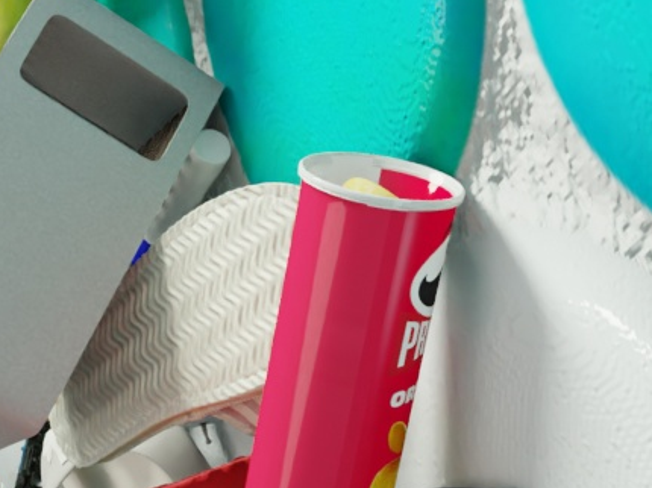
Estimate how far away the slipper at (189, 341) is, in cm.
76.3
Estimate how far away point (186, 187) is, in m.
0.832
